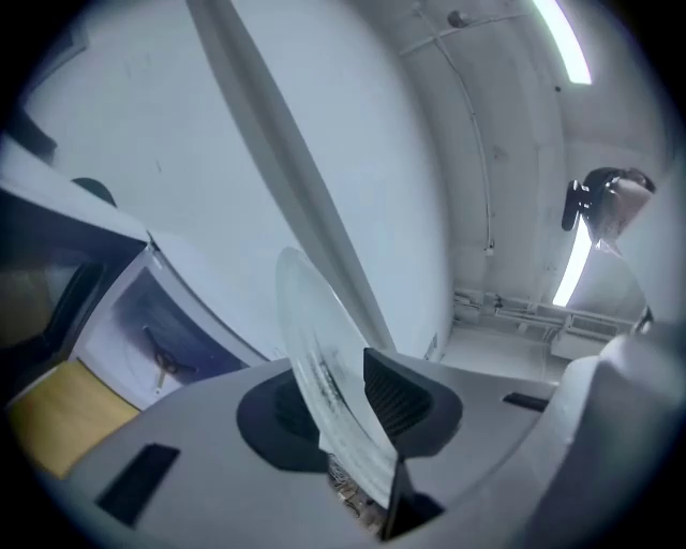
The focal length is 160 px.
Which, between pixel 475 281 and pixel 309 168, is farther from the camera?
pixel 475 281

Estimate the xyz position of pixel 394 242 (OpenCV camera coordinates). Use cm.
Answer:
(30.2, -19.2, 98.2)

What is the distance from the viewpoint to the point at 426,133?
120.4 cm

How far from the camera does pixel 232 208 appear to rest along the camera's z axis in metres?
0.513

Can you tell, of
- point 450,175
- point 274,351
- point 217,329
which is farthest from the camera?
point 450,175

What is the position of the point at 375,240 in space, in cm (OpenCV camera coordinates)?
(15.5, -17.5, 85.0)

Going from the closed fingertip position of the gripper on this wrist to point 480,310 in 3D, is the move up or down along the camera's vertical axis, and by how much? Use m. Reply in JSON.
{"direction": "down", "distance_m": 0.565}

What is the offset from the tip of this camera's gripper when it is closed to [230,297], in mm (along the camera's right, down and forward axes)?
(-461, 42, 439)

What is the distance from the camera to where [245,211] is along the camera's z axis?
1.807ft

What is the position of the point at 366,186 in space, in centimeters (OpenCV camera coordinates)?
(9.7, -44.4, 75.9)

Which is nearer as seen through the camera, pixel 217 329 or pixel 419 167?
pixel 217 329

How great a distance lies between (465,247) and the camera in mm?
1836

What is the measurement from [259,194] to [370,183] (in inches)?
21.26

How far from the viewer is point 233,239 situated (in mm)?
533

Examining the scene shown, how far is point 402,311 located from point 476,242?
1.493 metres

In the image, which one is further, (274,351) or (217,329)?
(274,351)

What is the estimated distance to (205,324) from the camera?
17.3 centimetres

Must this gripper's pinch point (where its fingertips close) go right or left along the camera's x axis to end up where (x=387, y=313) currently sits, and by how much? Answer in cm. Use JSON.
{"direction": "right", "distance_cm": 25.7}

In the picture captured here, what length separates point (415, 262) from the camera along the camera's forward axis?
3.968 feet

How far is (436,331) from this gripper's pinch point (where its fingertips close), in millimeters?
2320

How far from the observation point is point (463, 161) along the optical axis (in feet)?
4.181

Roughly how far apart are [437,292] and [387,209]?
128.6 centimetres

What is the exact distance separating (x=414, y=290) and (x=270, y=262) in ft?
3.533

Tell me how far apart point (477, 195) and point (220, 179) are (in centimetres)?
218.5

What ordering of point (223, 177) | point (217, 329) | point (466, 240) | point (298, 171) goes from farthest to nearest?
point (466, 240)
point (298, 171)
point (223, 177)
point (217, 329)

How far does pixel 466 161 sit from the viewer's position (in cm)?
125.4

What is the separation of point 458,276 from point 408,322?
152.1 cm
